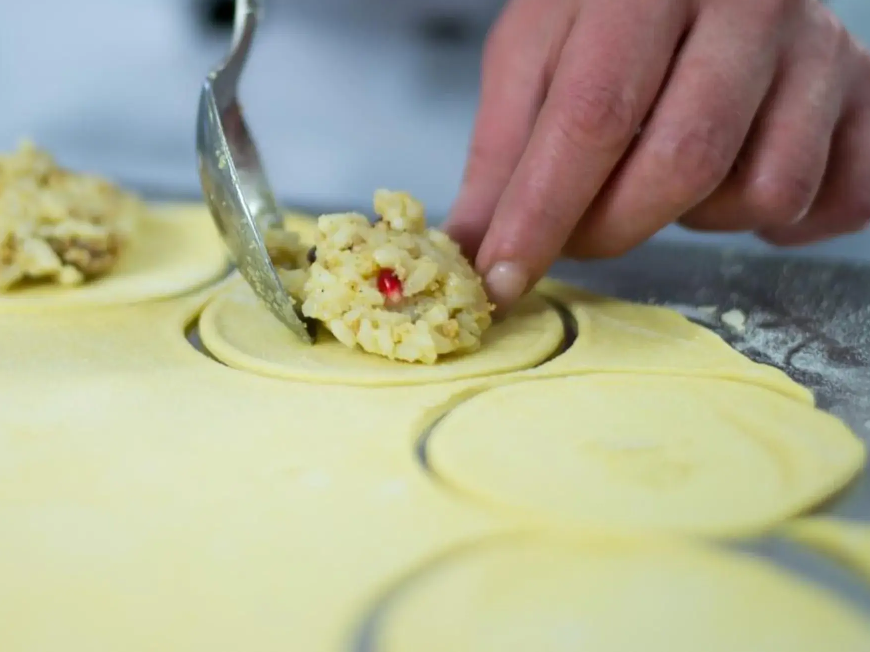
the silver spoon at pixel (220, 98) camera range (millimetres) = 489
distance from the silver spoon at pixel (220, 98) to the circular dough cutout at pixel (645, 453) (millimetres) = 139
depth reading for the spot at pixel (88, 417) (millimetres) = 431
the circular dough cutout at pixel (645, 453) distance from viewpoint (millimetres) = 406
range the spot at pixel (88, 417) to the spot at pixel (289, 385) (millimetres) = 45
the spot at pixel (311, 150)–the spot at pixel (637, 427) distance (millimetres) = 252
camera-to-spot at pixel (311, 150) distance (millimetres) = 655
